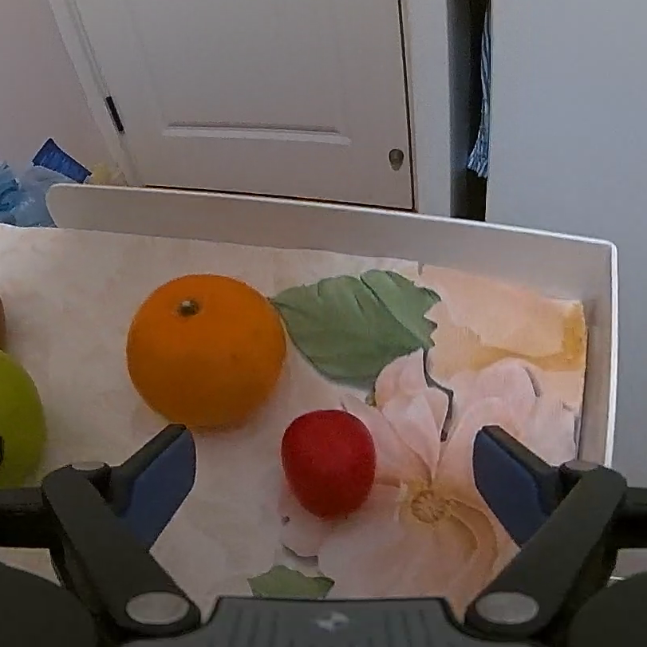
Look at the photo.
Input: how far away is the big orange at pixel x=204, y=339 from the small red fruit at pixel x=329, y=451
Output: About 55 millimeters.
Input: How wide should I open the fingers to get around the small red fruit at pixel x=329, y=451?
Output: It's about 30 millimeters across.
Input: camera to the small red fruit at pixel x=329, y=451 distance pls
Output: It's 180 millimeters away.
